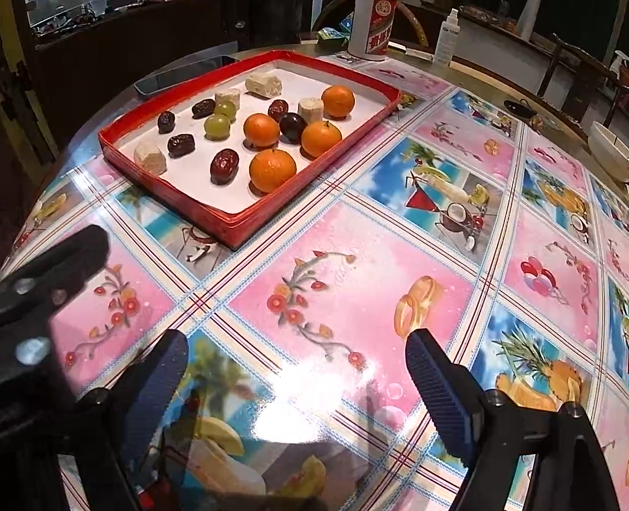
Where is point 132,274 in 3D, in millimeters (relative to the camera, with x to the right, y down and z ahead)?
(-123, 13, 184)

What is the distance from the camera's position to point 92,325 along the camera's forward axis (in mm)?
157

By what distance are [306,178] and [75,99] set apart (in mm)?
1239

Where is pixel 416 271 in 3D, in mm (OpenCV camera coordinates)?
(72, 12, 212)

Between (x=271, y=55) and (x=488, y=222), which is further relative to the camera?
(x=271, y=55)

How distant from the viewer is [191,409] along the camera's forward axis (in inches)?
5.55

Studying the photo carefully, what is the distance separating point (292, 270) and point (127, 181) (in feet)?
0.572

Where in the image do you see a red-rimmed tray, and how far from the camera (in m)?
(178, 199), 0.199 m

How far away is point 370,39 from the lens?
18.14 inches

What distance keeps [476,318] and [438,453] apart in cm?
9.6

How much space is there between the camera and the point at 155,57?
0.989m

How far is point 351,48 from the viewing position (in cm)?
49.7

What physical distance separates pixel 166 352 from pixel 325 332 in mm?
103

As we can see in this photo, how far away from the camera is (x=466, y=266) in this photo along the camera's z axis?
8.67 inches

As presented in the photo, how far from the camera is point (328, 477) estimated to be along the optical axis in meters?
0.128

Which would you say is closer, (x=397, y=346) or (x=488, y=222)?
(x=397, y=346)

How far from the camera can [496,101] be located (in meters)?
0.484

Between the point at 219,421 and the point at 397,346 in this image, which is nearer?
the point at 219,421
